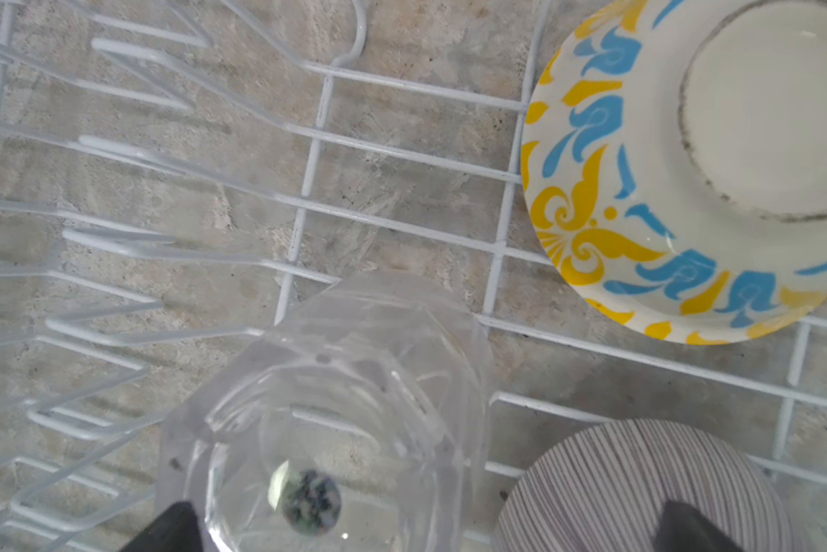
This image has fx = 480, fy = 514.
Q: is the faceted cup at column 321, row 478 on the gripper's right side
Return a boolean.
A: false
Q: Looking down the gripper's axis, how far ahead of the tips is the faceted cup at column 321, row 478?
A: 0.009 meters
